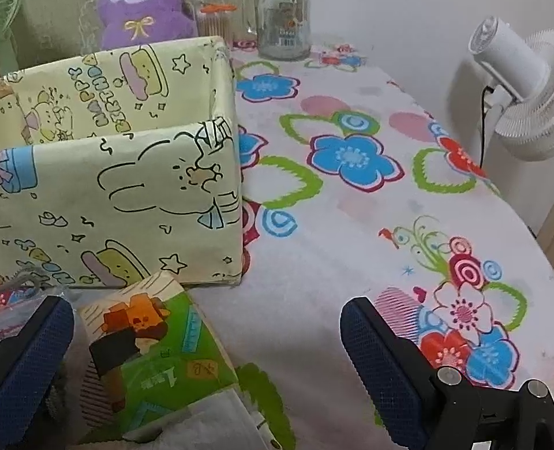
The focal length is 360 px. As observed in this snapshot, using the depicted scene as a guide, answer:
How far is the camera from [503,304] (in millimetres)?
184

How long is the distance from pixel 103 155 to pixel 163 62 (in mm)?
147

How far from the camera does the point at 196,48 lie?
0.234 meters

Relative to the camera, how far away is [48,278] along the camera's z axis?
0.559ft

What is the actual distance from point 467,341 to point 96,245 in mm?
201

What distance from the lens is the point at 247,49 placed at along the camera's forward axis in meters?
0.520

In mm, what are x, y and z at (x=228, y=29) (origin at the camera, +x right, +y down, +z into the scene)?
(-65, -303, 488)

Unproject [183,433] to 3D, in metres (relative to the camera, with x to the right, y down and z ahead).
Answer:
(-0.032, 0.082, 0.118)

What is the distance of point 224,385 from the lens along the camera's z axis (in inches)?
5.19

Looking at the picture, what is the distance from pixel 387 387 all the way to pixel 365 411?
0.076 metres

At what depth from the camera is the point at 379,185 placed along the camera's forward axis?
0.264 metres

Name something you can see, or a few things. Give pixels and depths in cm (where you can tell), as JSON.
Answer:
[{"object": "green tissue pack", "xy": [163, 350], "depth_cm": 14.1}, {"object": "white fan", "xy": [531, 97]}]

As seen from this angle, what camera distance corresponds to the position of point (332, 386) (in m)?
0.154

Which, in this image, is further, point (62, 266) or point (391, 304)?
point (391, 304)

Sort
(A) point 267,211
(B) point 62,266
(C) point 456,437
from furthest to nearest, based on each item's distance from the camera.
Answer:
(A) point 267,211 → (B) point 62,266 → (C) point 456,437

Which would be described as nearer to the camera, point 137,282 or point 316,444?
point 316,444

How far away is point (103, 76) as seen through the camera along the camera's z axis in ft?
0.763

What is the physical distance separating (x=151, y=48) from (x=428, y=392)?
0.863ft
